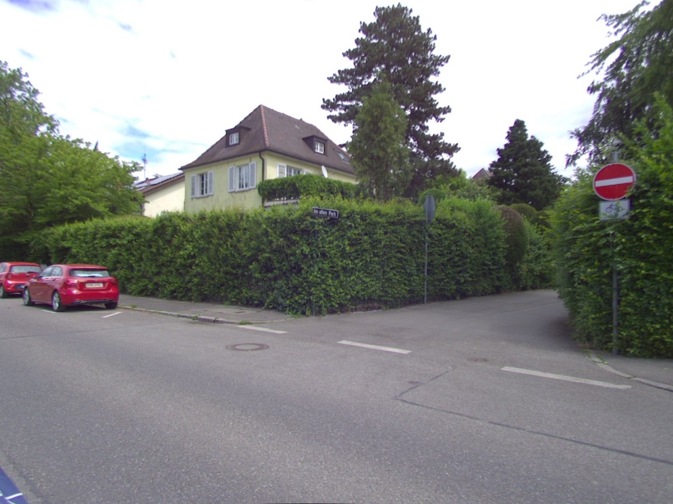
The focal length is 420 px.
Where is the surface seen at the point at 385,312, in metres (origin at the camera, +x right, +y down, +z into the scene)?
(1.42, 1.70, 12.30)

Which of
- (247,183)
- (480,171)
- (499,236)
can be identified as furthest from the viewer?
(480,171)

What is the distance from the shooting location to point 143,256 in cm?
1666

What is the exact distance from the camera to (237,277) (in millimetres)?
13154

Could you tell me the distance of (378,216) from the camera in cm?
1260

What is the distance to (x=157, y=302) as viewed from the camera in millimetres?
15067

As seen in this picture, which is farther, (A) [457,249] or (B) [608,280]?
(B) [608,280]

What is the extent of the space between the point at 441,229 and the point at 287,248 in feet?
19.2

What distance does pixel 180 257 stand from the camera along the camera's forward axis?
14836 millimetres

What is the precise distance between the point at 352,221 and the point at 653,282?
22.7ft

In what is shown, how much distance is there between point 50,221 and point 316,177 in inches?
671

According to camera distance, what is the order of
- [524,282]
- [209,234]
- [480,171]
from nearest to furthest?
[209,234] → [524,282] → [480,171]

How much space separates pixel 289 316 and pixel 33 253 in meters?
28.2

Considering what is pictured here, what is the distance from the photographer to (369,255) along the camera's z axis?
39.9ft

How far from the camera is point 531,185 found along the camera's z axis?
3858cm

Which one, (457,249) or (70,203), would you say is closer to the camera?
(457,249)

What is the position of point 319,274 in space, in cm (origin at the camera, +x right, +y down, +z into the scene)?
(-46, 59, 1117)

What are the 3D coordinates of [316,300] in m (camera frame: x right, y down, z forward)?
(-0.52, 1.24, 11.13)

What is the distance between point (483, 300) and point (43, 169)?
26758mm

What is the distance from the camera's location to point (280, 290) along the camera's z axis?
11.9 m

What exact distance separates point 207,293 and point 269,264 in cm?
256

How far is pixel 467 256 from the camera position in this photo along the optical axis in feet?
49.9
